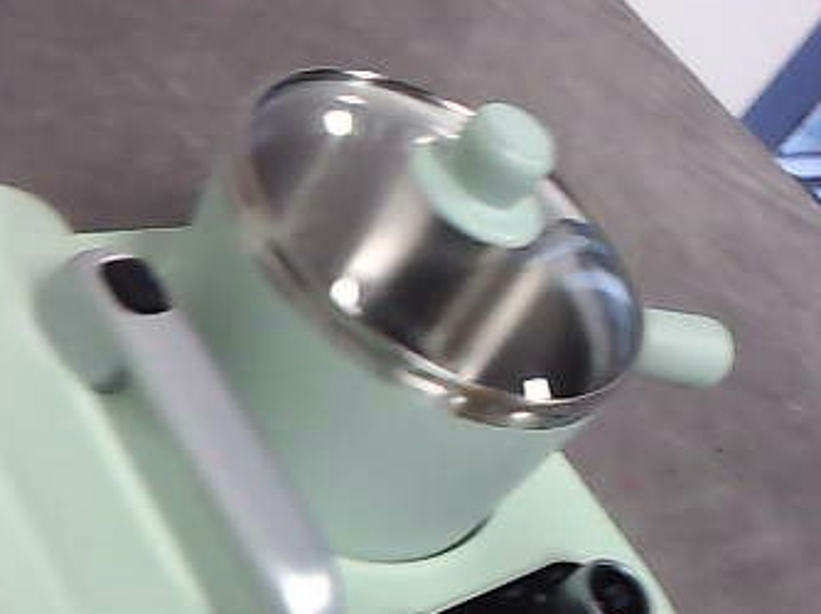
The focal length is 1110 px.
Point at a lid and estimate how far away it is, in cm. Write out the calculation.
Pixel: (409, 214)
Endpoints: (266, 93), (620, 375)
Apparent size = sqrt((620 - 266)^2 + (375 - 93)^2) = 453 px
Physical size: about 15.2 cm
Depth = focal length * physical size / apparent size = 1110 * 15.2 / 453 = 37.2 cm
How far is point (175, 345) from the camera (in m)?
0.307
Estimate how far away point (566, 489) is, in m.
0.462
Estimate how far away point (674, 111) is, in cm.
94.4
